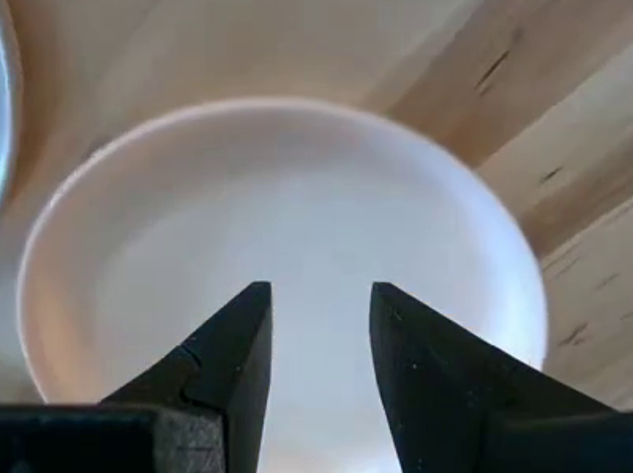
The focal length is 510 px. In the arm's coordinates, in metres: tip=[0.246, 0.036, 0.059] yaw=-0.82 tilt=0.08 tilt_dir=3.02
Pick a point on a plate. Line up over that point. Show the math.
Plate: pixel (286, 191)
Spot straight below the gripper: (324, 190)
Gap right in the image: about -0.013 m
Gap up in the image: about -0.001 m
Image right, in the arm's axes = (cos(yaw), sin(yaw)) = (cos(-0.82), sin(-0.82)) = (0.682, -0.731)
Image up, in the arm's axes = (-sin(yaw), cos(yaw)) = (0.731, 0.682)
Move = gap right * image right + gap up * image up = -0.013 * (0.682, -0.731) + (-0.001) * (0.731, 0.682) = (-0.010, 0.009) m
Target = tip + move = (0.246, 0.036) + (-0.010, 0.009) = (0.236, 0.045) m
Distance to move = sqrt((-0.010)^2 + 0.009^2) = 0.013 m
Lined up to begin with (within 0.02 m)? 0.013 < 0.02, so yes
